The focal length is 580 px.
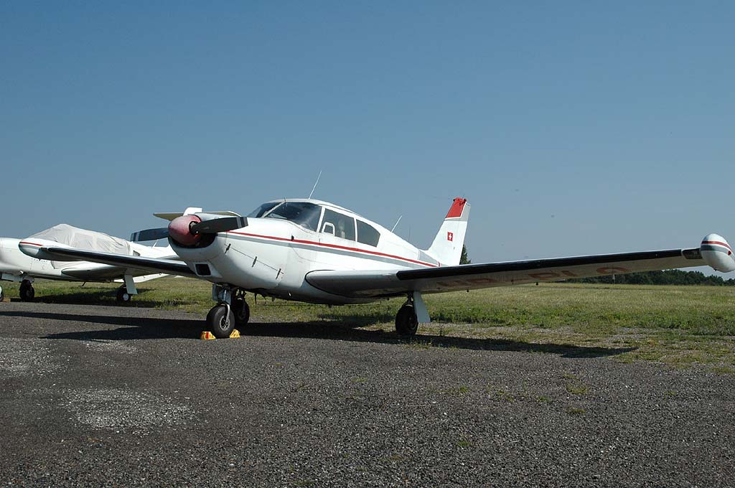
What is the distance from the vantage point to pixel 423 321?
446 inches

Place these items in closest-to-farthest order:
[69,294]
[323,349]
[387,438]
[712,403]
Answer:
1. [387,438]
2. [712,403]
3. [323,349]
4. [69,294]

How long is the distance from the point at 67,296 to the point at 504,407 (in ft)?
69.2

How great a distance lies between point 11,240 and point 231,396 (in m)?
17.8

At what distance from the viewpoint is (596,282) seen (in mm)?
72000

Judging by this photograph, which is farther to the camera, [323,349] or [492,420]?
[323,349]

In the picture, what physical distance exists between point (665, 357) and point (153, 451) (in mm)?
7130

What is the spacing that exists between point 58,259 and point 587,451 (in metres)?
15.4

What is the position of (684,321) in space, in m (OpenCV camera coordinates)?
(7.25, 1.76, 13.30)

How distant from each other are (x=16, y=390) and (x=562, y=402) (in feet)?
15.7

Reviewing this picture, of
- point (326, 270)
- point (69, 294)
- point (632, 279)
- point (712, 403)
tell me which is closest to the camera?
point (712, 403)

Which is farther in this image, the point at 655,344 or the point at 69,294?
the point at 69,294

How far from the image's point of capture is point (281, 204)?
11.0 m

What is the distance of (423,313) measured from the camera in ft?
37.8

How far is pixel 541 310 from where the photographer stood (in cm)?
1725

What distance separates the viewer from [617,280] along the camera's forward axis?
73.8 metres

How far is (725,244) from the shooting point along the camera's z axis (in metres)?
7.83

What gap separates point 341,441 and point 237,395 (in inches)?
66.9

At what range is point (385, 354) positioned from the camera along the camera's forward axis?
7953 mm

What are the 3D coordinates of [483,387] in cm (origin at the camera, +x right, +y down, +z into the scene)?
(112, 138, 562)

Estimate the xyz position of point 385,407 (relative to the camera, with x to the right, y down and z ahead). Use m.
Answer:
(0.14, 1.33, 4.73)

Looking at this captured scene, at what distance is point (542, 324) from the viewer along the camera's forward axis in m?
13.4

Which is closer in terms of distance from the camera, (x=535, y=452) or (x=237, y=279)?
(x=535, y=452)
